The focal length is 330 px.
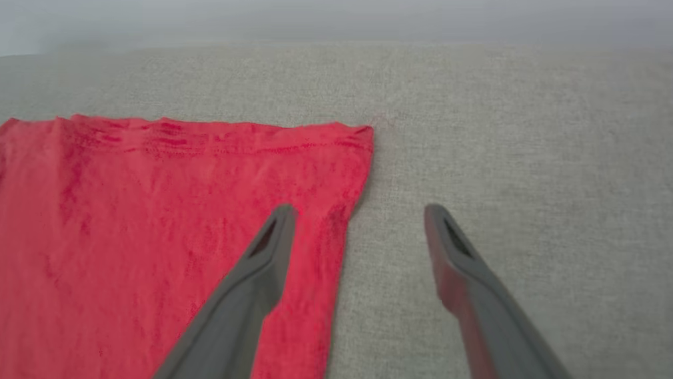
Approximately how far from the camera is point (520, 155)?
192mm

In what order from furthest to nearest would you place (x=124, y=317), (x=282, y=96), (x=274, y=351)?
1. (x=282, y=96)
2. (x=124, y=317)
3. (x=274, y=351)

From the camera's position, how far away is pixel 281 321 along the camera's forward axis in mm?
175

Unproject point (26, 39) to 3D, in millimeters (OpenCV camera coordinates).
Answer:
(-579, -280, 610)

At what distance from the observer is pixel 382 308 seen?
0.169 m

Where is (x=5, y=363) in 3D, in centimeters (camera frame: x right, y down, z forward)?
(-20.8, 10.9, 20.0)

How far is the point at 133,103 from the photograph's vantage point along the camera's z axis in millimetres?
278

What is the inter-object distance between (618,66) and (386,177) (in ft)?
0.608

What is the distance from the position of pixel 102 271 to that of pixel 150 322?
2.05 inches

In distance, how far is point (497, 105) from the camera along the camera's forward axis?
21.1cm

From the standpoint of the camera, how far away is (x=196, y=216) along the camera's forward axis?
0.703 ft

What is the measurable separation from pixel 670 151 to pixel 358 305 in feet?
0.677

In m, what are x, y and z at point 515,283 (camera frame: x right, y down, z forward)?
(0.093, 0.048, 0.161)

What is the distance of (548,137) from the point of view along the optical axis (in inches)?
7.63

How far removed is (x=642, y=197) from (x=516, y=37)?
296 millimetres

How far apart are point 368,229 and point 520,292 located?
0.086 metres

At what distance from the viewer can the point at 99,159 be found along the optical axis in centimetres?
25.4

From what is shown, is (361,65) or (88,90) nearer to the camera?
(361,65)

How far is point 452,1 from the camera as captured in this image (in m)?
0.368

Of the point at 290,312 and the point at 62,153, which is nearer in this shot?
the point at 290,312

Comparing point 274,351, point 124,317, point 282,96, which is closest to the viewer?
point 274,351

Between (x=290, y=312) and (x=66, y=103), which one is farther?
(x=66, y=103)

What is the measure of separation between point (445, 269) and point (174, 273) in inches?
6.86
